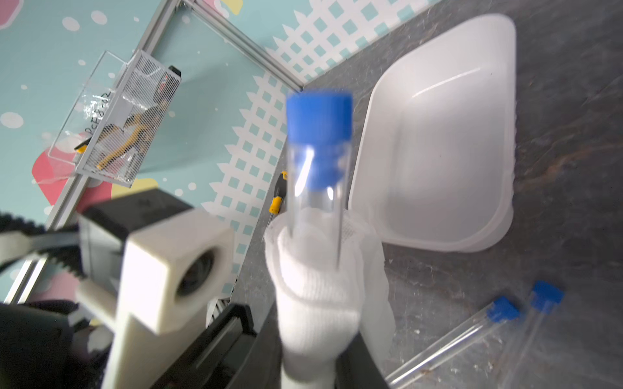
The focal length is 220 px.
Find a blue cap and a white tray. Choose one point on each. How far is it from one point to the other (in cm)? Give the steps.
Blue cap: pixel (548, 296), depth ≈ 17.2 cm
White tray: pixel (431, 189), depth ≈ 27.8 cm
Gap in the image plane ≈ 8.5 cm
Depth gap = 27.8 - 17.2 = 10.6 cm
Total distance = √(gap in the image plane² + depth gap²) = √(8.5² + 10.6²) = 13.6 cm
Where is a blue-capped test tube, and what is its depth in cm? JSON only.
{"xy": [500, 311], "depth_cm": 18.9}
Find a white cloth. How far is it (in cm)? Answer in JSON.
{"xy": [332, 303], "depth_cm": 6.3}
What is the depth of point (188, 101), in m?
0.621
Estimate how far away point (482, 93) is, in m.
0.270
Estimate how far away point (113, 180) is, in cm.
42.8
